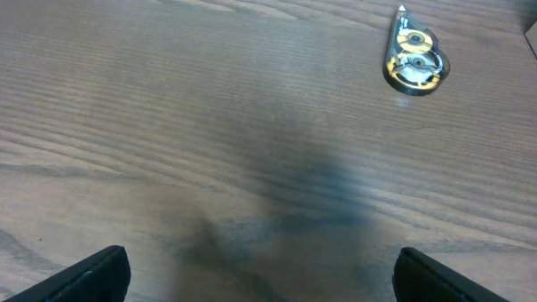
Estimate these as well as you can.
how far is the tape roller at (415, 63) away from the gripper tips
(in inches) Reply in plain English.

Straight-line range from the fingertips to the tape roller at (415, 63): 8.3 inches.

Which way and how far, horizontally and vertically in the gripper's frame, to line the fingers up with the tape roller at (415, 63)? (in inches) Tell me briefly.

Move the gripper 4.8 inches right and 1.6 inches up.

